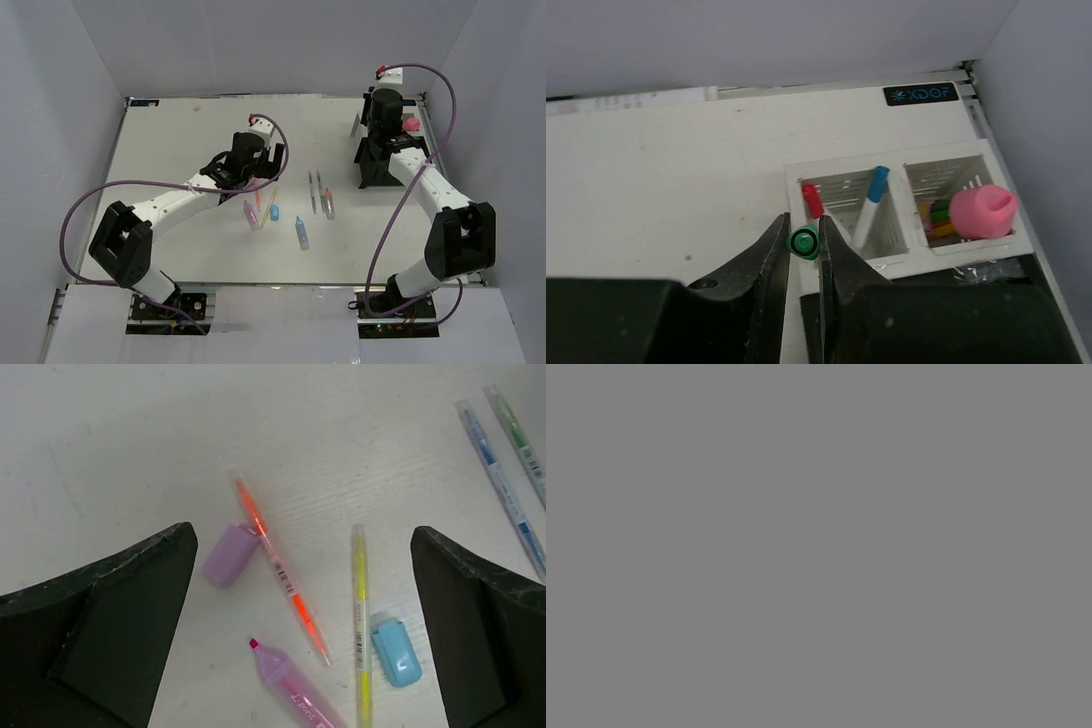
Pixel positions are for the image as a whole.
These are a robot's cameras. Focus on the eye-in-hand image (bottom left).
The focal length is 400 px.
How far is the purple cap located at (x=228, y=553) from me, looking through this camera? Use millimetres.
about 275 millimetres
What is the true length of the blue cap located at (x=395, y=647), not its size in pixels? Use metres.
about 0.04 metres
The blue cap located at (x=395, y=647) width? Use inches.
about 1 inch
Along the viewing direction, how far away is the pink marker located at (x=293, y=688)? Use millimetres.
about 267 millimetres
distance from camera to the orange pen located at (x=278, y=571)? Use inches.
about 11 inches
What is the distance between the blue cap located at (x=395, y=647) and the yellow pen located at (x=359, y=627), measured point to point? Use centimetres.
about 3 centimetres
